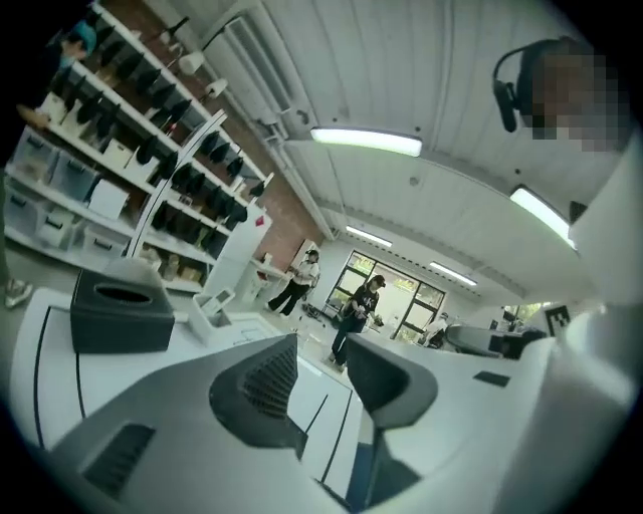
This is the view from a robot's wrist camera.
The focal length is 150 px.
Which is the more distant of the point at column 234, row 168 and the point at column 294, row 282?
point at column 294, row 282
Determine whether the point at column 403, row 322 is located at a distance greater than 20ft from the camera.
Nope
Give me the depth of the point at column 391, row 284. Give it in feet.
15.6
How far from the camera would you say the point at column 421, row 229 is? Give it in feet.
9.4
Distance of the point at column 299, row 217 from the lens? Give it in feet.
13.7
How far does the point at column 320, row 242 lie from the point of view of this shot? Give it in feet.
19.1
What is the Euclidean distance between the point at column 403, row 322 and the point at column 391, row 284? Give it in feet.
4.3
